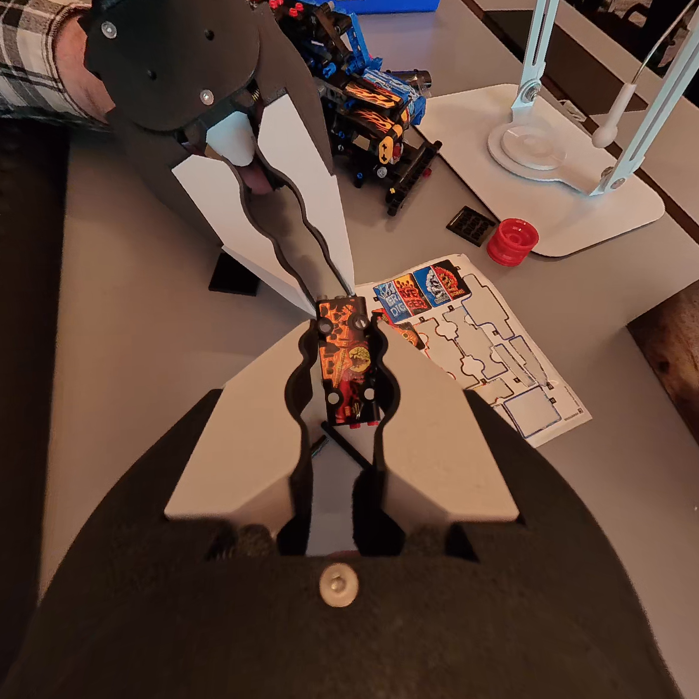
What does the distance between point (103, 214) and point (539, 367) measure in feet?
1.088

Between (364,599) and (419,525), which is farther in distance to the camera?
(419,525)

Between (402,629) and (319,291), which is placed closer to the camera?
(402,629)

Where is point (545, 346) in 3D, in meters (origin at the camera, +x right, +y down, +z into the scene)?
(0.136, -0.002, 0.234)

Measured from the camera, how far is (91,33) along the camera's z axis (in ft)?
0.457

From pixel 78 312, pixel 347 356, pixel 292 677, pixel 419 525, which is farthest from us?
pixel 78 312

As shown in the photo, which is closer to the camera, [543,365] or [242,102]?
[242,102]

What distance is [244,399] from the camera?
8.9 centimetres

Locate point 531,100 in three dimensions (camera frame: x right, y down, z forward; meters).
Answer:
(0.185, -0.253, 0.348)

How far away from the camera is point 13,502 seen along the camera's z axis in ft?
0.487

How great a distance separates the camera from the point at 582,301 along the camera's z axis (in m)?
0.256

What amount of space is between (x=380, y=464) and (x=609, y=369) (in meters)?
0.232

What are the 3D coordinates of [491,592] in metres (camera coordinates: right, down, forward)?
(0.021, 0.036, 0.049)

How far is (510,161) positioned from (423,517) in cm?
34.9

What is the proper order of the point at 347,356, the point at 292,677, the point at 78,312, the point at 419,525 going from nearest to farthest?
the point at 292,677 → the point at 419,525 → the point at 347,356 → the point at 78,312

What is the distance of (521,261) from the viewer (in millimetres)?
265

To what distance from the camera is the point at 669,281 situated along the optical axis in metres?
0.275

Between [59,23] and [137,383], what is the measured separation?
213mm

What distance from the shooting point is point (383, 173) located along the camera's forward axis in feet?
0.894

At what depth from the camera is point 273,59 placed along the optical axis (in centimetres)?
15.5

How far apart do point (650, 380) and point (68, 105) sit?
432mm

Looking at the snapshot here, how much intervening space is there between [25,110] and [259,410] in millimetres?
321

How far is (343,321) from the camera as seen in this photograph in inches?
5.88
